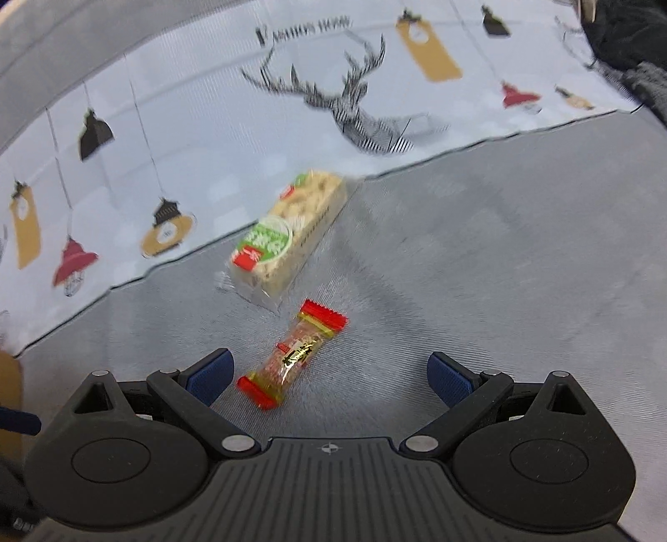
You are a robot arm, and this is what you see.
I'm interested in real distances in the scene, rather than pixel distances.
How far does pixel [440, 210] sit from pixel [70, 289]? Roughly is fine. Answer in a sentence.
It's about 380 mm.
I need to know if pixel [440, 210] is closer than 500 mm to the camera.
yes
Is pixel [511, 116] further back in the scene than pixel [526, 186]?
yes
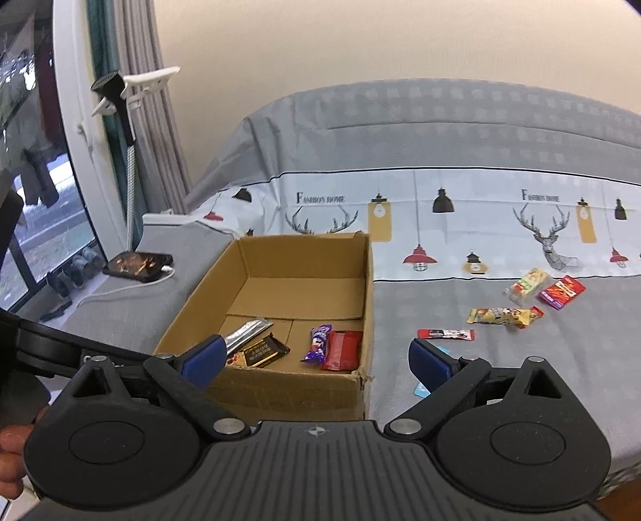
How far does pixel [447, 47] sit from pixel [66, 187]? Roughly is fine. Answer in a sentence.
It's about 3016 mm.
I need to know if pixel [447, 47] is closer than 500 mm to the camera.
no
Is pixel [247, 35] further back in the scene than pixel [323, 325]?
yes
